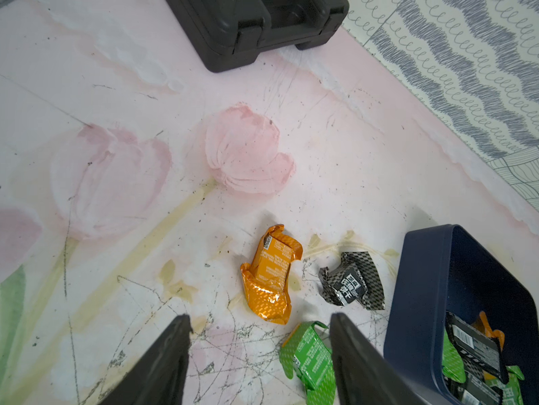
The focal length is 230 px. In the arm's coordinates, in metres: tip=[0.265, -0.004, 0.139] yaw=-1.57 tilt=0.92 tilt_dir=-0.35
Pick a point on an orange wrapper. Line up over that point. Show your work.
Orange wrapper: at (279, 249)
Where the gripper would land: (203, 310)
Error right in the image ≈ 0.067 m
Error up in the image ≈ 0.051 m
Image right, in the arm's axes = (cos(yaw), sin(yaw)) = (cos(-1.57), sin(-1.57)) = (0.001, -1.000)
Image up, in the arm's axes = (-sin(yaw), cos(yaw)) = (1.000, 0.001)
Move = error right × image right + error up × image up = 0.067 × (0.001, -1.000) + 0.051 × (1.000, 0.001) = (0.051, -0.067) m
Goal = tip + move = (0.265, -0.004) + (0.051, -0.067) = (0.316, -0.071) m
Distance to move = √(0.051² + (-0.067)²) = 0.084 m
Lined up already (within 0.02 m)? 0.084 ≥ 0.02, so no
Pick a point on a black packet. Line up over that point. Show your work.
Black packet: at (476, 346)
Where the gripper would land: (203, 310)
Error right in the image ≈ 0.336 m
Error up in the image ≈ -0.046 m
Image right, in the arm's axes = (cos(yaw), sin(yaw)) = (cos(-1.57), sin(-1.57)) = (0.001, -1.000)
Image up, in the arm's axes = (-sin(yaw), cos(yaw)) = (1.000, 0.001)
Move = error right × image right + error up × image up = 0.336 × (0.001, -1.000) + (-0.046) × (1.000, 0.001) = (-0.046, -0.336) m
Goal = tip + move = (0.265, -0.004) + (-0.046, -0.336) = (0.219, -0.340) m
Distance to move = √((-0.046)² + (-0.336)²) = 0.339 m
Lined up already (within 0.02 m)? 0.339 ≥ 0.02, so no
